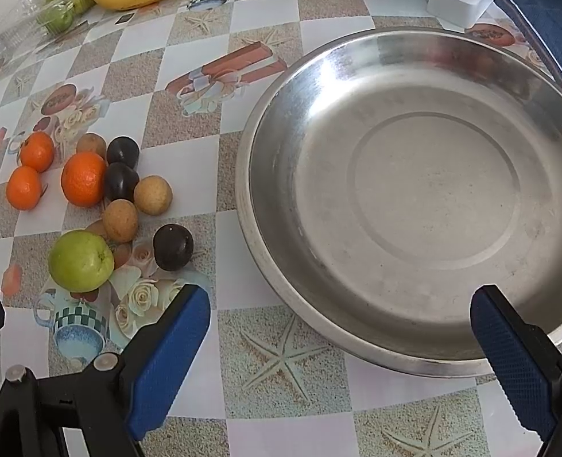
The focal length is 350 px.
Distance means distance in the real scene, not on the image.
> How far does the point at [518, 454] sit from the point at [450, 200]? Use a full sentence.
The 3D distance between the point at [450, 200] and the point at [518, 454] comes to 16.4 centimetres.
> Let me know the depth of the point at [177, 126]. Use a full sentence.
The point at [177, 126] has a depth from the camera of 26.0 centimetres.
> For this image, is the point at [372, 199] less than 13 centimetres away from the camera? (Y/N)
N.
